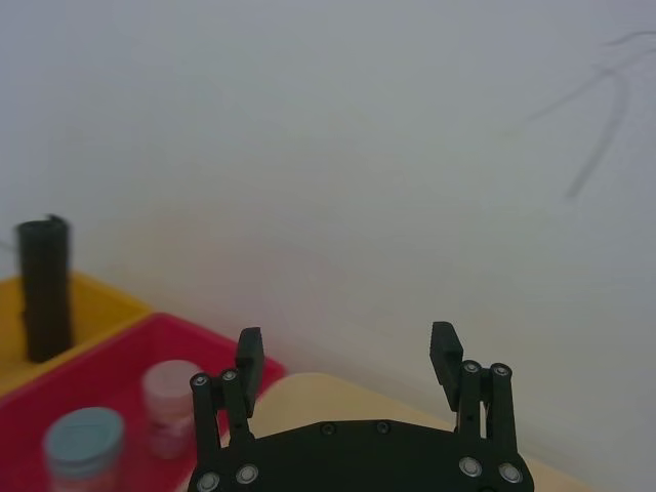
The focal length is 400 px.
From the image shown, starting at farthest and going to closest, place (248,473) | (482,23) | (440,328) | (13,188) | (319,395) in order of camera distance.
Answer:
1. (13,188)
2. (319,395)
3. (482,23)
4. (440,328)
5. (248,473)

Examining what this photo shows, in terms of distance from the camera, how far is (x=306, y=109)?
0.404 meters

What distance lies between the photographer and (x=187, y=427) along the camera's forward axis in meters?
0.358

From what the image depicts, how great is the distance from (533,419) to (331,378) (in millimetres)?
221

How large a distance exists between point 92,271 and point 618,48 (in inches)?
24.58

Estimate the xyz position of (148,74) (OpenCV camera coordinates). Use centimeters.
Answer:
(-20.2, -19.1, 44.3)

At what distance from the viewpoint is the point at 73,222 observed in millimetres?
532

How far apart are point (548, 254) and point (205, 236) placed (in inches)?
14.64

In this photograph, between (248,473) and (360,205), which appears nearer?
(248,473)

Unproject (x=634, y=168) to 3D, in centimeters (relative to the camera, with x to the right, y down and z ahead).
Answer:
(25.1, -6.4, 32.8)

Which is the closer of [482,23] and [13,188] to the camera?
[482,23]

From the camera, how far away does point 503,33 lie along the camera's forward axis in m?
0.330

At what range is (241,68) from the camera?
1.347 feet

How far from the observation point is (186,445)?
36.6 cm

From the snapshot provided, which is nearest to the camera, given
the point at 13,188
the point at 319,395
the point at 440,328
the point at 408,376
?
the point at 440,328

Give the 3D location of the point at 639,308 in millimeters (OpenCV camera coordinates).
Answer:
(279, 56, 360)

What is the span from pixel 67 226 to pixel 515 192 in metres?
0.464

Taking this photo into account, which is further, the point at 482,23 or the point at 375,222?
the point at 375,222

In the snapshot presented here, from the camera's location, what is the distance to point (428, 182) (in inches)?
15.35

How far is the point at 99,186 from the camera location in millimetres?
505

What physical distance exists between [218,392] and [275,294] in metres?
0.336

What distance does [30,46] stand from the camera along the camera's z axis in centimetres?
47.1

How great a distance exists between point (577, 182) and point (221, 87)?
356 mm
